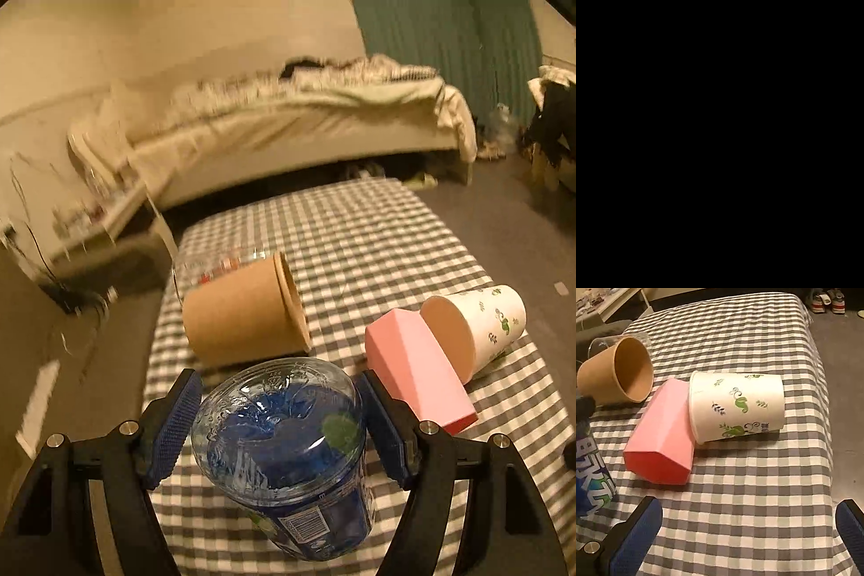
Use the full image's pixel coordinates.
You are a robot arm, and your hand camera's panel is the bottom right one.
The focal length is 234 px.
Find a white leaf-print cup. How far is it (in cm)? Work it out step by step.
Pixel: (738, 407)
Endpoints: (688, 408), (785, 408)
Size in the image = 785 - 688 = 97 px
Actual size ~ 8.1 cm
Depth = focal length * actual size / size in the image = 234 * 8.1 / 97 = 19.5 cm
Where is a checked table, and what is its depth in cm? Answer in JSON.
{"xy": [741, 333], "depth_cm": 34.5}
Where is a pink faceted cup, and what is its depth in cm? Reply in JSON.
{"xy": [662, 435], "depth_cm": 18.1}
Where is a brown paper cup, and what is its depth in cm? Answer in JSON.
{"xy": [613, 375], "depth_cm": 23.3}
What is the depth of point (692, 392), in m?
0.189
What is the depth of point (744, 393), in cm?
19.3
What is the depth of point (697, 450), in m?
0.235
